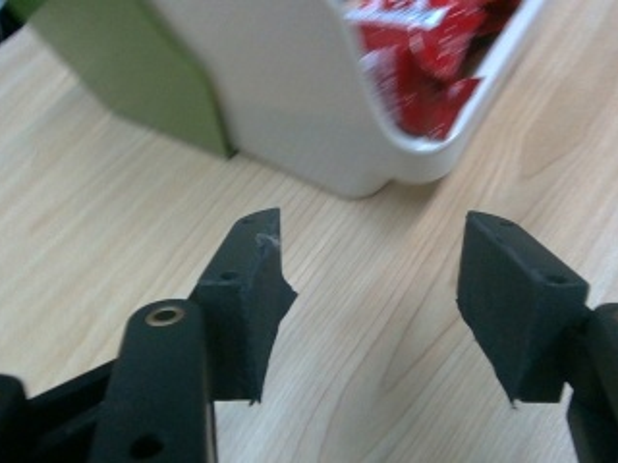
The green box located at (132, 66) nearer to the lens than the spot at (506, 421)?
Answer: No.
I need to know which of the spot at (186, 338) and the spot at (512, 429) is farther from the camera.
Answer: The spot at (512, 429) is the more distant one.
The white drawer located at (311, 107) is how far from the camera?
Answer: The white drawer located at (311, 107) sits about 5.7 inches away.
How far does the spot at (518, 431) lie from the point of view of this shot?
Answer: It's about 5.2 inches away.
